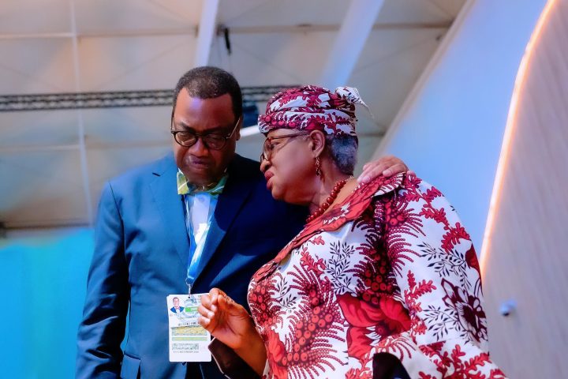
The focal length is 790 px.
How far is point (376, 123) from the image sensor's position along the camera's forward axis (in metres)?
7.52

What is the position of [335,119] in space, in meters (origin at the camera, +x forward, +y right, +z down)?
(1.77, 0.12, -0.16)

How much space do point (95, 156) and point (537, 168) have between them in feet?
16.9

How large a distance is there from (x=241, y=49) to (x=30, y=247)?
2.31m

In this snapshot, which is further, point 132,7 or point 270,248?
point 132,7

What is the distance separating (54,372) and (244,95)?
2876 mm

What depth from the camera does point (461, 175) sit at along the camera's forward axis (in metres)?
5.11

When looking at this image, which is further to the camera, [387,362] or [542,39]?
[542,39]

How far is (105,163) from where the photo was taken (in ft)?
26.4

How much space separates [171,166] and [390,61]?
4751 mm

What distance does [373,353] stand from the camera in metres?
1.38

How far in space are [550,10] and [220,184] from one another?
8.24 ft

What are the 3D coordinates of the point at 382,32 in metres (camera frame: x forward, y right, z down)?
(6.35, 0.79, -1.26)

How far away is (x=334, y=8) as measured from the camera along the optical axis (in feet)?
20.4

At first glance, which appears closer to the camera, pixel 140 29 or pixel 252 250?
pixel 252 250

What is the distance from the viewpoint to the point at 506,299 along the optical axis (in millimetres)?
4234

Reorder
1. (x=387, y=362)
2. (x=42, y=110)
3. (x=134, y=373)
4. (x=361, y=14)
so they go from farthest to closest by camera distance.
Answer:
1. (x=42, y=110)
2. (x=361, y=14)
3. (x=134, y=373)
4. (x=387, y=362)

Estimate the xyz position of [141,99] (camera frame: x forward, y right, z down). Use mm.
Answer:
(6992, -1264, -802)

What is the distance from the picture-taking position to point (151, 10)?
6254 millimetres

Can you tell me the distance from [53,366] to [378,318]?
13.5 ft

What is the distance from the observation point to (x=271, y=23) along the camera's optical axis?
20.7 feet

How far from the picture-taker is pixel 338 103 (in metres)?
1.79

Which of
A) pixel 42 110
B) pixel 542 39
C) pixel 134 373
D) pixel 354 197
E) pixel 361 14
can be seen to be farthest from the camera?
pixel 42 110
